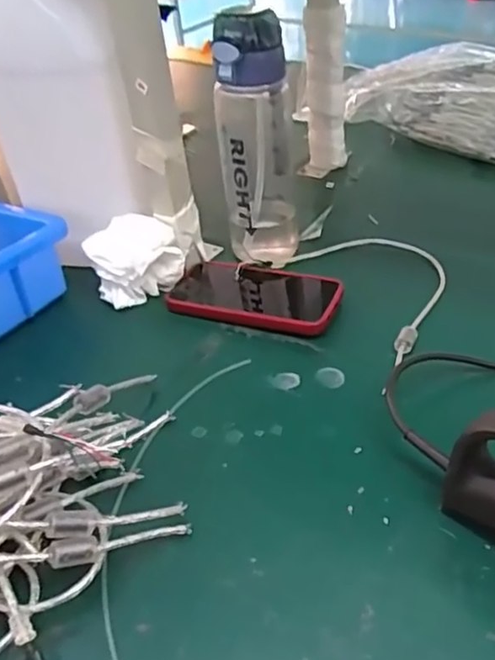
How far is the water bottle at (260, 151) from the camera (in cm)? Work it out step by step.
Endpoints: (246, 8), (260, 261)
True span ≈ 25.8 cm
Span in the image = √((260 − 246)² + (261 − 8)²) = 253 px
Focal length ≈ 600 px
Distance from the camera = focal length × true span ÷ span in the image = 600 × 25.8 ÷ 253 = 61.2 cm
